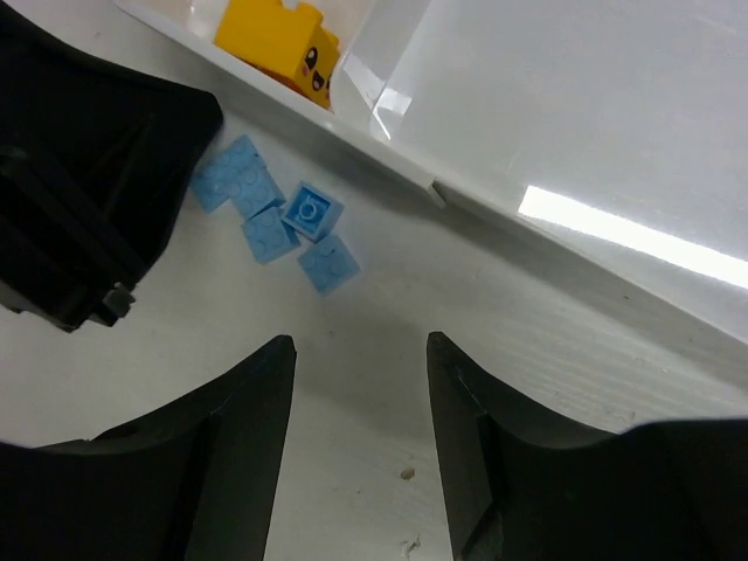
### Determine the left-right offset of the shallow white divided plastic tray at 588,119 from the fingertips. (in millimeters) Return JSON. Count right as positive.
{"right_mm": 75}

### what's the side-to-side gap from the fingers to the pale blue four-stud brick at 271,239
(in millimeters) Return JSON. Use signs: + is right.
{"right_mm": -33}

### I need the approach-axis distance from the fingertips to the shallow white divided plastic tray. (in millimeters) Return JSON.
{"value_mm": 55}

